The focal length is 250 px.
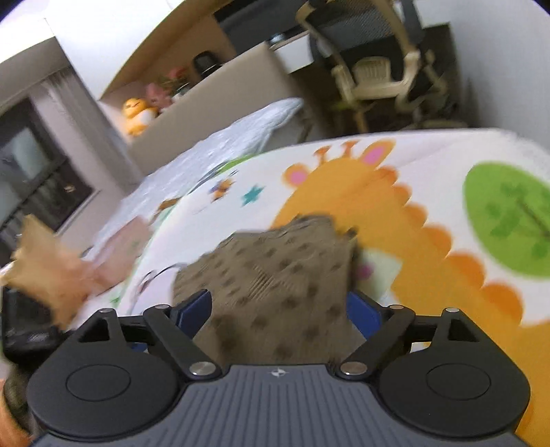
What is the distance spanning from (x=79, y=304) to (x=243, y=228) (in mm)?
630

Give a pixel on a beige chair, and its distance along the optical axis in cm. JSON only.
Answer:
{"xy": [378, 75], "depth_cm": 80.7}

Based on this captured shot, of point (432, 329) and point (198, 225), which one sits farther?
point (198, 225)

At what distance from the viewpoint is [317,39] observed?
883 millimetres

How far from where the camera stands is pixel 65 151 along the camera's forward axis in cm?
181.8

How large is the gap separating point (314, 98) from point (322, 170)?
44.33 inches

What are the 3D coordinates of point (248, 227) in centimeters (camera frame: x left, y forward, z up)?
(4.1, 35.6, 0.7)

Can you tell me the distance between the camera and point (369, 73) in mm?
833

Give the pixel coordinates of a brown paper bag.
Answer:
(45, 275)

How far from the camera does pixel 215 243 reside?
37.4 centimetres

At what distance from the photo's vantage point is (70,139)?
1.839 m

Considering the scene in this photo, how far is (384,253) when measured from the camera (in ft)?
0.674

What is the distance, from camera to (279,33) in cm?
113.8

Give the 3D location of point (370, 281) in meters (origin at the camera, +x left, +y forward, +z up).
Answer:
(-0.073, 0.195, -0.039)

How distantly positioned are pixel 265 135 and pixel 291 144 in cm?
22.6

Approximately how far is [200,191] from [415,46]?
82.6 cm

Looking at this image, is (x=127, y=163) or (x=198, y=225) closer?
(x=198, y=225)

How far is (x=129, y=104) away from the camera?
5.232ft

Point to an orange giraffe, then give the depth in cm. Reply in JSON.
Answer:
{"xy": [343, 192], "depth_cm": 29.2}

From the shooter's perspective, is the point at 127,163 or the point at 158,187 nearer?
the point at 158,187
